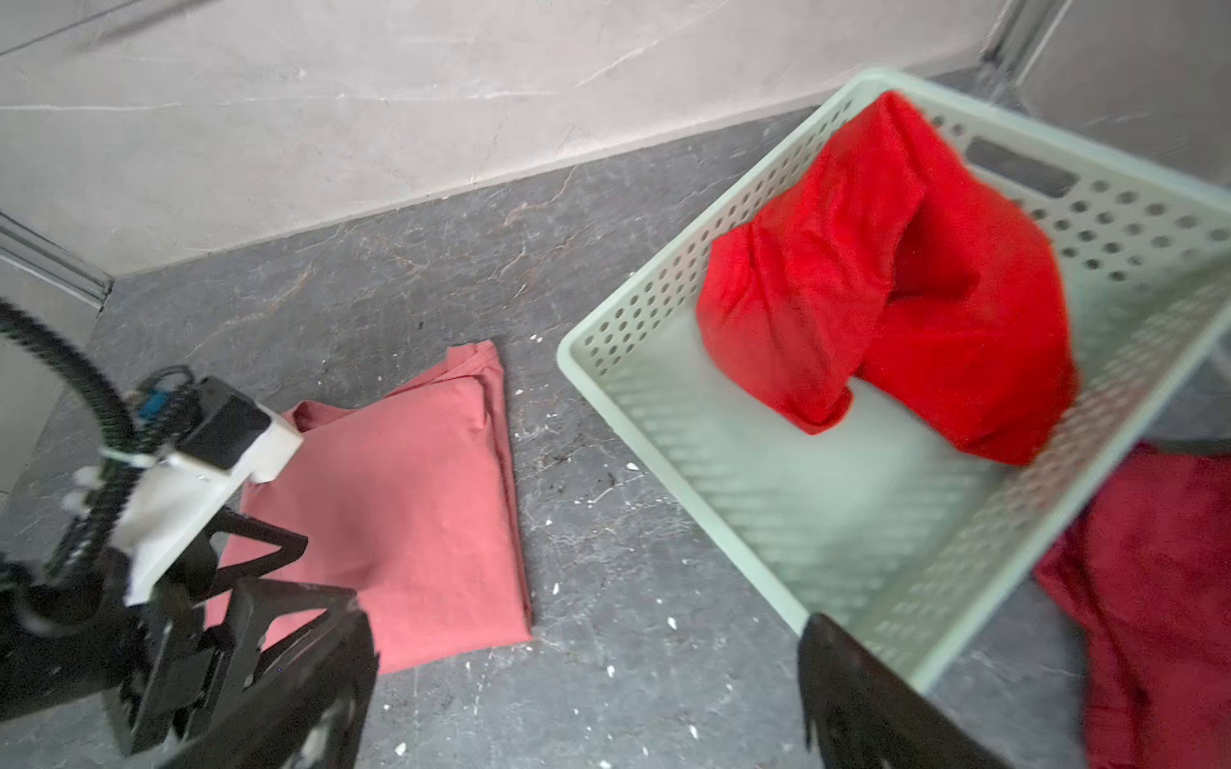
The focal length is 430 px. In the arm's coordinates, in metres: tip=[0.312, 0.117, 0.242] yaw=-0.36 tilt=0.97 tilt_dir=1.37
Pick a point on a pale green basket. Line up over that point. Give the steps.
Pale green basket: pixel (572, 359)
Spot straight below the gripper: (662, 626)
Offset right in the picture ≈ -0.042 m
Offset up in the picture ≈ 0.154 m
Picture right, in the arm's axes = (cos(yaw), sin(yaw)) = (cos(-0.36), sin(-0.36)) = (0.936, -0.352)
Picture up, in the arm's axes = (-sin(yaw), cos(yaw)) = (0.352, 0.936)
Move = offset right × picture right + offset up × picture up = -0.042 × (0.936, -0.352) + 0.154 × (0.352, 0.936) = (0.015, 0.159) m
New position = tip + move = (0.312, 0.117) + (0.015, 0.159) = (0.327, 0.276) m
Length of the move = √(0.015² + 0.159²) = 0.160 m
Lined up before moving (within 0.02 m)? 0.160 ≥ 0.02, so no
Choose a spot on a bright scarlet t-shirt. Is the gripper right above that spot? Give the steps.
Bright scarlet t-shirt: pixel (899, 279)
Spot straight below the gripper: (662, 626)
Offset right in the picture ≈ 0.174 m
Offset up in the picture ≈ 0.183 m
Picture right, in the arm's axes = (cos(yaw), sin(yaw)) = (cos(-0.36), sin(-0.36)) = (0.936, -0.352)
Picture up, in the arm's axes = (-sin(yaw), cos(yaw)) = (0.352, 0.936)
Move = offset right × picture right + offset up × picture up = 0.174 × (0.936, -0.352) + 0.183 × (0.352, 0.936) = (0.227, 0.110) m
New position = tip + move = (0.312, 0.117) + (0.227, 0.110) = (0.539, 0.227) m
Length of the move = √(0.227² + 0.110²) = 0.252 m
Lined up (within 0.02 m)? 0.252 ≥ 0.02, so no
